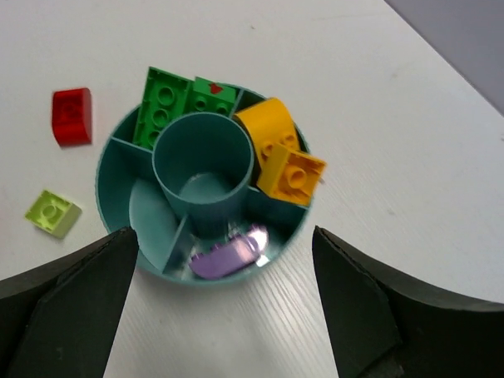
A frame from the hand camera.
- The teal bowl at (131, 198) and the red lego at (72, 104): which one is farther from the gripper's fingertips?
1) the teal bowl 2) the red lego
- 2) the red lego
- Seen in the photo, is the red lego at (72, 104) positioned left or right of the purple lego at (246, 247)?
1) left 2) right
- 1) left
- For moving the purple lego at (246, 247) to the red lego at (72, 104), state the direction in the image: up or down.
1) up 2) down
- 1) up
